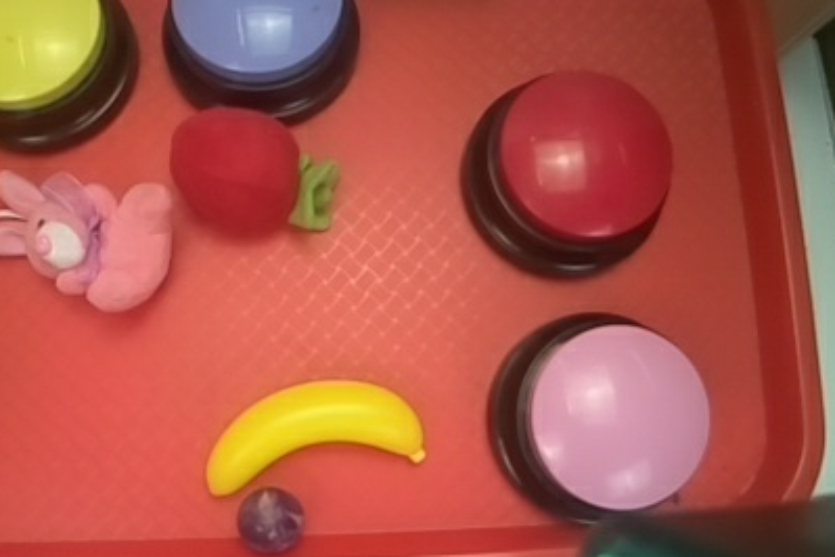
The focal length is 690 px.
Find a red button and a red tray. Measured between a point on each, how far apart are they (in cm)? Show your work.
Red button: at (582, 147), depth ≈ 26.7 cm
Red tray: at (34, 430), depth ≈ 28.7 cm
Gap across the image ≈ 24.9 cm
Depth gap = 28.7 - 26.7 = 2.0 cm
Distance = √(gap across the image² + depth gap²) = √(24.9² + 2.0²) = 25.0 cm
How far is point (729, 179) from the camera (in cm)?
31.0
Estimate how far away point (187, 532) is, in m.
0.29
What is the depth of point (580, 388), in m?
0.26
